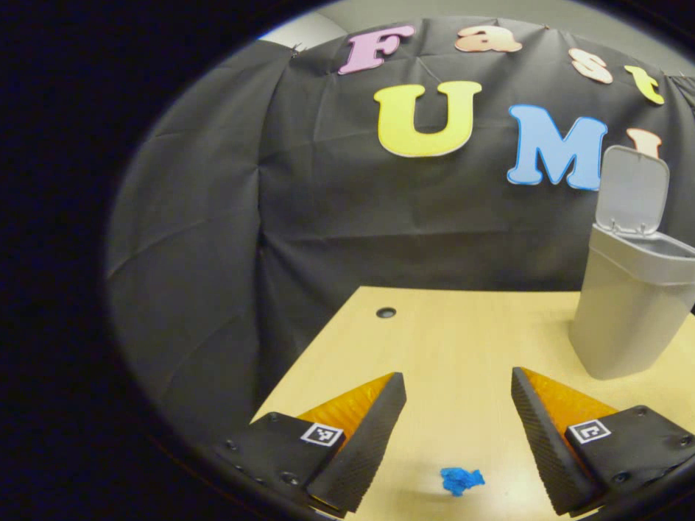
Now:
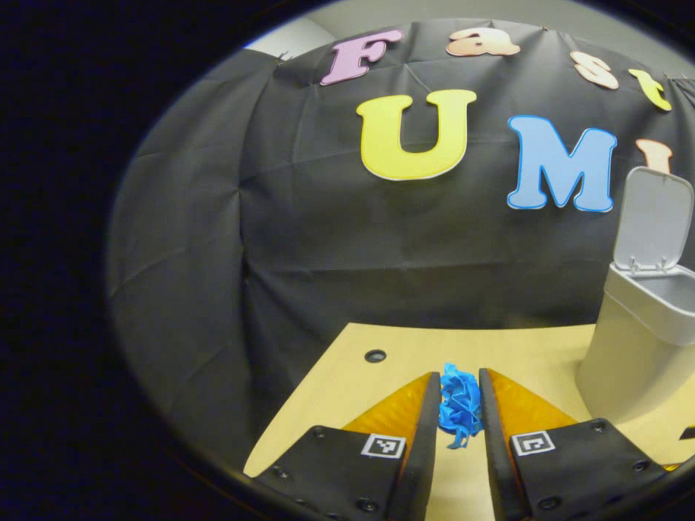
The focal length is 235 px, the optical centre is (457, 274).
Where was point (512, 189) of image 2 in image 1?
[512, 166]
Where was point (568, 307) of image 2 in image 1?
[560, 275]
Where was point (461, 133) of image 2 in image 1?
[468, 118]
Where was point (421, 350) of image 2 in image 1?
[427, 309]
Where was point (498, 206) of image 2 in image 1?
[499, 181]
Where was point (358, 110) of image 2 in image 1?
[376, 96]
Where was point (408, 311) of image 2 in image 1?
[416, 275]
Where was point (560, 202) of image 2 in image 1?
[554, 180]
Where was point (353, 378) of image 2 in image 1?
[367, 328]
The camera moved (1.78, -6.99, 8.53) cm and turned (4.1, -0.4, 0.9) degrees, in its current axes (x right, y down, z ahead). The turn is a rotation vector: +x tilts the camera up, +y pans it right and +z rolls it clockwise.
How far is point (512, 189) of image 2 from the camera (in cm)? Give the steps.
Match in image 1: (512, 166)
Lens distortion: too large to triangulate
Depth by eye: about 60.9 cm
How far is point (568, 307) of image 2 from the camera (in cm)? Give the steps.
Match in image 1: (560, 275)
Lens distortion: too large to triangulate
Depth by eye: about 72.8 cm
